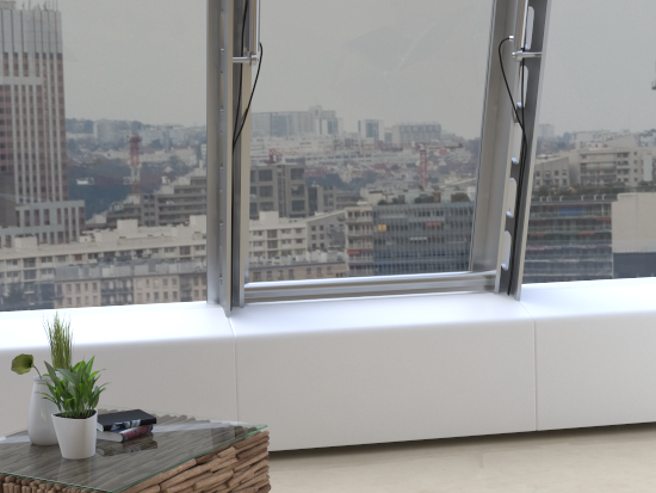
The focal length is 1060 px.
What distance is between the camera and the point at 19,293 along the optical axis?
5339 millimetres

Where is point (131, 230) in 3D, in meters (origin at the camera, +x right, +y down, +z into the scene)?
(-1.01, -0.08, 5.37)

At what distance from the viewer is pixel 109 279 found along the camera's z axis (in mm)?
5431

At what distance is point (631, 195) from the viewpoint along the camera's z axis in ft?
19.6

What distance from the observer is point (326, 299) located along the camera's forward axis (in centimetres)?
565

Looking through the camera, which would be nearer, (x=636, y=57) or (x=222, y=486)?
(x=222, y=486)

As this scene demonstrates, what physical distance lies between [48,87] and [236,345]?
1547mm

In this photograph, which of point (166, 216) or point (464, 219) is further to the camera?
point (464, 219)

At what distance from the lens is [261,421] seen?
5.18m

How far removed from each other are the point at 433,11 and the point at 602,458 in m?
2.33

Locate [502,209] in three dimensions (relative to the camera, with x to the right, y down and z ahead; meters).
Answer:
(0.90, -0.19, 5.57)

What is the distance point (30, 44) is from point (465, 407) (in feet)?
9.17

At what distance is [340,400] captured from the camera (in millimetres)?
5265

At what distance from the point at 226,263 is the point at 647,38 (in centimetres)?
251

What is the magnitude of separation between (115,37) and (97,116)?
40cm

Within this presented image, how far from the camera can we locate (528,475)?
4935mm

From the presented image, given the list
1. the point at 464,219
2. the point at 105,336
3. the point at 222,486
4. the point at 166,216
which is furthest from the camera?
the point at 464,219

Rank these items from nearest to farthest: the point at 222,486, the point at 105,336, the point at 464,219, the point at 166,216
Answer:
the point at 222,486, the point at 105,336, the point at 166,216, the point at 464,219

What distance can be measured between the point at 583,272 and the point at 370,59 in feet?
5.88

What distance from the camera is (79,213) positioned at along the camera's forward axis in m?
5.27

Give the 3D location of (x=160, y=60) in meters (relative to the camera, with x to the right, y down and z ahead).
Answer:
(-0.82, -0.91, 5.10)

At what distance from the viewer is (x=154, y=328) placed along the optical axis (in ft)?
16.9
